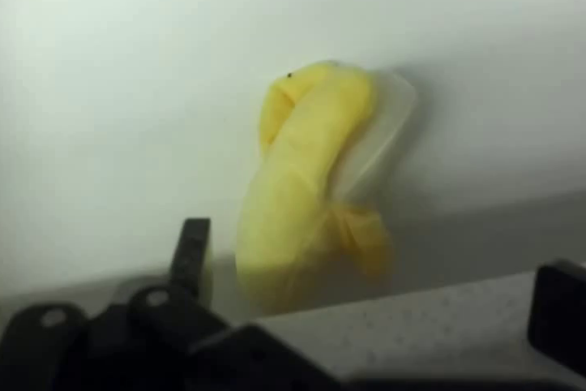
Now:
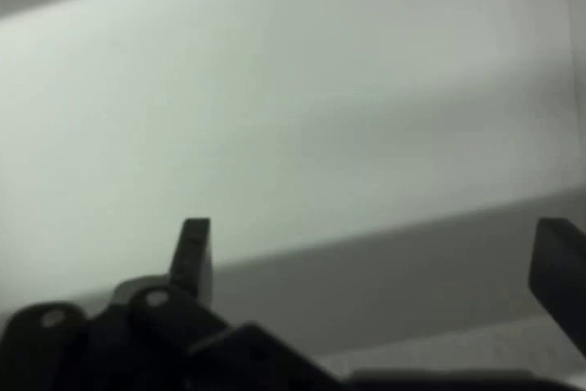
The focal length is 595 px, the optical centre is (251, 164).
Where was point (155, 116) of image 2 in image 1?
[217, 65]
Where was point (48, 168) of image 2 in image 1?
[93, 123]
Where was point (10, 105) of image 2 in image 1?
[58, 48]
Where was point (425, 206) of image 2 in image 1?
[513, 179]
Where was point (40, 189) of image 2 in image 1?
[81, 148]
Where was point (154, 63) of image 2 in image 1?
[221, 4]
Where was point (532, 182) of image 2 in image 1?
out of view
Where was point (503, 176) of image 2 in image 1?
out of view
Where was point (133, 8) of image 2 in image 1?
out of view
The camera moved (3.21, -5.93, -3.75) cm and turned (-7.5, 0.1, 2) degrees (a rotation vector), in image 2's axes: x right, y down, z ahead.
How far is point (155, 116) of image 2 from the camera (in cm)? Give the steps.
In image 1: (217, 65)
Lens distortion: small
Without the rotation = (217, 65) rotated by (7.5, -0.1, -2) degrees = (210, -16)
Shift in y = -16 - 116 = -132 px
Pixels from centre = -16 - 164 = -180 px
Depth = (focal length · move down - pixels from centre · move ahead) / shift = (595 · (-5.93) - (-180) · (-3.75)) / (-132) = (-3528.35 - 675) / (-132) = -4203.35 / (-132) = 31.8 cm
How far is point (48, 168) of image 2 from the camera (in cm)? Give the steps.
In image 1: (93, 123)
Lens distortion: small
Without the rotation = (93, 123) rotated by (7.5, -0.1, -2) degrees = (86, 49)
Shift in y = 49 - 168 = -119 px
Pixels from centre = 49 - 164 = -115 px
Depth = (focal length · move down - pixels from centre · move ahead) / shift = (595 · (-5.93) - (-115) · (-3.75)) / (-119) = (-3528.35 - 431.25) / (-119) = -3959.6 / (-119) = 33.3 cm
